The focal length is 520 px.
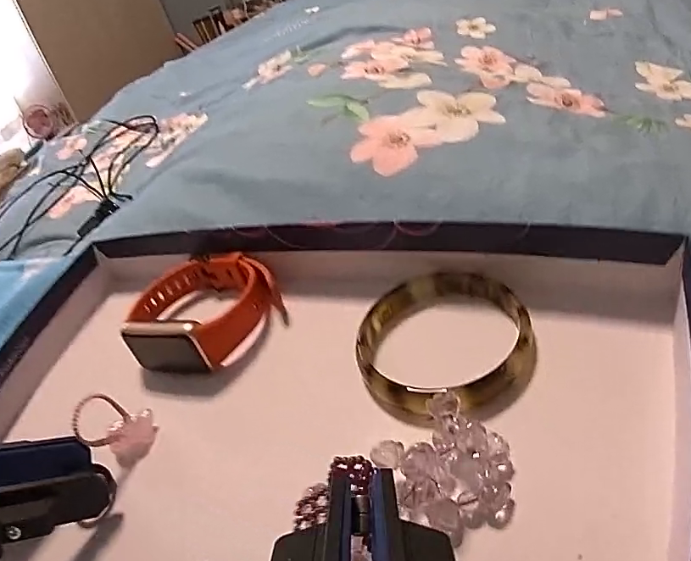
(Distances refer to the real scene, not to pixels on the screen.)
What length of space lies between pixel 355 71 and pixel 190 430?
49.6 cm

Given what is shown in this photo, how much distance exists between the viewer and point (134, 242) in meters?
0.269

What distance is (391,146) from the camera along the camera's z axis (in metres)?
0.438

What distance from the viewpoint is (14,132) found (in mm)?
2237

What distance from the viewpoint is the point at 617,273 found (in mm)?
165

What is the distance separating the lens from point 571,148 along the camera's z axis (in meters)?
0.389

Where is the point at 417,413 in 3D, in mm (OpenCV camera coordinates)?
(23, 42, 160)

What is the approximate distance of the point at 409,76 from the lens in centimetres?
54.6

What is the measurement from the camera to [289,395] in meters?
0.186

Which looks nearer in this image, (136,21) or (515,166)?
(515,166)

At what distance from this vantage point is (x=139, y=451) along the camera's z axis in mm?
186

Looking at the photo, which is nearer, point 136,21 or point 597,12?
point 597,12

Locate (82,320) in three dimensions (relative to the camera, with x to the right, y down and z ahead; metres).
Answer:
(-0.152, 0.019, 0.274)

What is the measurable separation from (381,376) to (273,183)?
1.063ft

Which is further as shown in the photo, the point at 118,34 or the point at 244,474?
the point at 118,34

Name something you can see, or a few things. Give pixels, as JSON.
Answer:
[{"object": "dark red beaded bracelet", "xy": [352, 467]}]

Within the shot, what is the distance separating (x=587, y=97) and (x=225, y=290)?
1.488ft

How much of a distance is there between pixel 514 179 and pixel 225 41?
1.155m
